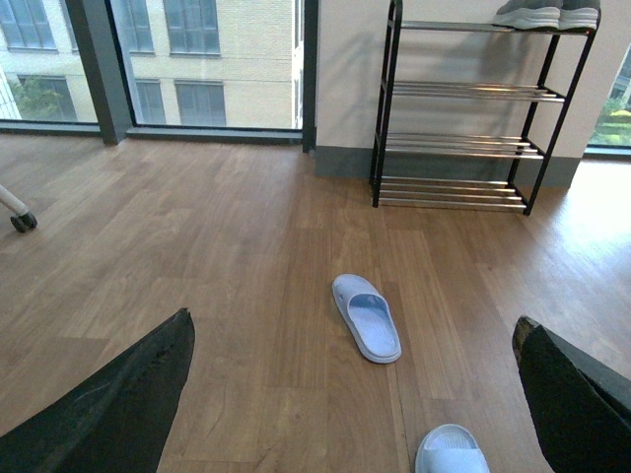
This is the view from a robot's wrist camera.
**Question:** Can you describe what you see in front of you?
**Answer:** I see a room with a wood-look floor and large windows facing a pale building. Two light-coloured slippers lie apart on the floor, and a dark-framed rack with metal shelves stands by the wall with a pair of grey shoes on top. A white leg with a dark wheel shows at the left edge.

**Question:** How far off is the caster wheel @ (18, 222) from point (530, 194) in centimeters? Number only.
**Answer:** 163.2

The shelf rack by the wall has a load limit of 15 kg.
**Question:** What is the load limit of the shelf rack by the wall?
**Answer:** The shelf rack's load limit is 15 kg.

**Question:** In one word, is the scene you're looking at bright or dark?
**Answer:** Bright

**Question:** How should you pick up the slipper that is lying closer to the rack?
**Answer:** Grip it gently by the side edge or the strap and lift it straight up without crushing the soft-looking material.

